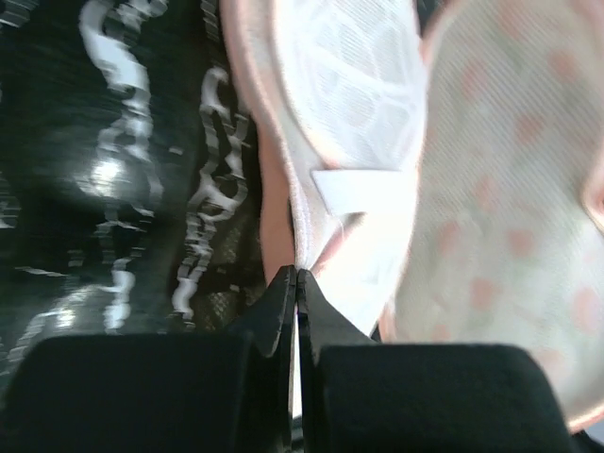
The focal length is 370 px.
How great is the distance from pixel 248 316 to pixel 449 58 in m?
0.25

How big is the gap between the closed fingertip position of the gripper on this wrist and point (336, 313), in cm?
5.3

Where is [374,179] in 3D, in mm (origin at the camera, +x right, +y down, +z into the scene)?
(39, -28, 205)

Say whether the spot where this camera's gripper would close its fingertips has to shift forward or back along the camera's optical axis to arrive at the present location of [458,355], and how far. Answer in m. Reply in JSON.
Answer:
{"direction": "back", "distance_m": 0.116}

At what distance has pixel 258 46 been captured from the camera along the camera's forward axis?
0.557 feet

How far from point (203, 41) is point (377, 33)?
0.12 meters

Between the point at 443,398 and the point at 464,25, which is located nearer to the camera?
the point at 443,398

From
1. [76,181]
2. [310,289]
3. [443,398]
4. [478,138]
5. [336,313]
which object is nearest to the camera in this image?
[443,398]

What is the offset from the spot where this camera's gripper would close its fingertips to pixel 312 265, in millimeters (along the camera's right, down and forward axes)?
(6, -4, 12)

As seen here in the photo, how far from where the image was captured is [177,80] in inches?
6.83

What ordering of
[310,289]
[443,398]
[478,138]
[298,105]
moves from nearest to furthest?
1. [443,398]
2. [310,289]
3. [298,105]
4. [478,138]

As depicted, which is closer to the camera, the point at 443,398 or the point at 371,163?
the point at 443,398

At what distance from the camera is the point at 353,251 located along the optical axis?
0.635 ft

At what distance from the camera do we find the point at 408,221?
23.8cm

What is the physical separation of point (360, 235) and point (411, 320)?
108 mm

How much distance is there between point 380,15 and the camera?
9.33 inches

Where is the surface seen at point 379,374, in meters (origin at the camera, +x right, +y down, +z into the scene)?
(0.007, 0.013, 0.032)

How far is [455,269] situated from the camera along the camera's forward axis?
0.844 feet

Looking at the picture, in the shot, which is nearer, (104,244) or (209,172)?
(104,244)

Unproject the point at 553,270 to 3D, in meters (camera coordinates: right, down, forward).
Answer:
(0.158, 0.025, 0.230)

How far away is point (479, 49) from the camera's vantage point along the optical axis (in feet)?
0.81

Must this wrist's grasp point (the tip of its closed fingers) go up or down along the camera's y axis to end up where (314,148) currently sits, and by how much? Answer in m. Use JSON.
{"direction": "up", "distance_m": 0.059}

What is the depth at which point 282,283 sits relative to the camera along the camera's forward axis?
0.12 metres

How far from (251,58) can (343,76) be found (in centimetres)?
6.6

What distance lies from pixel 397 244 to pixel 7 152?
0.20 m

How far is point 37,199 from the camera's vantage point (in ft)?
0.48

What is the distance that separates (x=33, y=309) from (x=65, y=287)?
0.01 m
